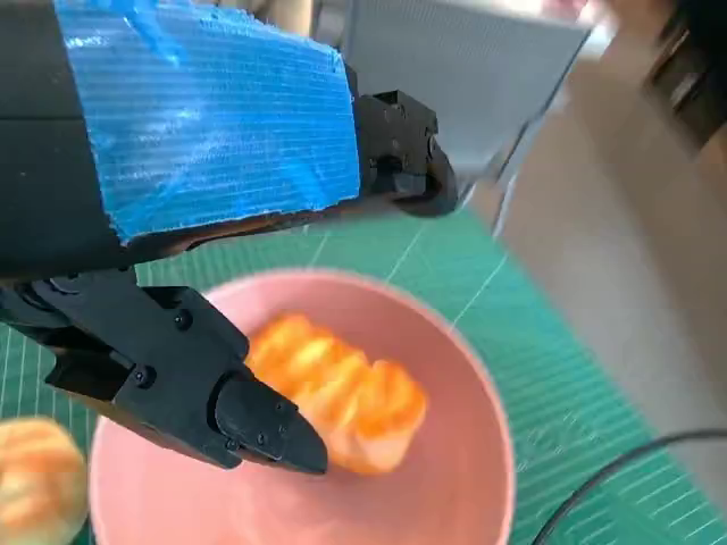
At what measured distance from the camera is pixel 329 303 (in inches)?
11.44

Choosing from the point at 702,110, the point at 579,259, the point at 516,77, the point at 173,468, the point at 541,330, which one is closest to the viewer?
the point at 173,468

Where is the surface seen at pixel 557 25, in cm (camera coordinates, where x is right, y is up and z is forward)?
(31.3, 40.1, 70.7)

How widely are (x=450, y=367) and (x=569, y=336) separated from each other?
189 mm

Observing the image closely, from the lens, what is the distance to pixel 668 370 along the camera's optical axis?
4.139 ft

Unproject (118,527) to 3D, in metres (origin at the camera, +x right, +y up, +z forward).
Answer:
(-0.095, -0.099, 0.172)

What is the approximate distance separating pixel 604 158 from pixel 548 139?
10.51 inches

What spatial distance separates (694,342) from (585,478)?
53.09 inches

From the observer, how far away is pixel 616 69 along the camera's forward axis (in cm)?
277.2

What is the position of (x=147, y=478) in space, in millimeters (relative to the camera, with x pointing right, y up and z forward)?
(-100, -94, 204)

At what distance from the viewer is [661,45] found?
2758 millimetres

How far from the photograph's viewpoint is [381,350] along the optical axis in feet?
0.965

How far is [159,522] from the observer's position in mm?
198

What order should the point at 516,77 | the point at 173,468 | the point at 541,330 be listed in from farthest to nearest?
the point at 516,77, the point at 541,330, the point at 173,468

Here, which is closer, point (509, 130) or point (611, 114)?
point (509, 130)

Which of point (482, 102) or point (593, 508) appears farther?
point (482, 102)

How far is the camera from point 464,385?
25.4 centimetres

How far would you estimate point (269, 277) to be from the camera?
0.897ft

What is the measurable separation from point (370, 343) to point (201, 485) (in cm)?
12.9

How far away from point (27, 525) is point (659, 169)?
8.083 feet

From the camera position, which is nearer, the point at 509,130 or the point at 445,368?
the point at 445,368

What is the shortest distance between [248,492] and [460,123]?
2.570 ft

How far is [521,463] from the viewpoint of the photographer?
310mm
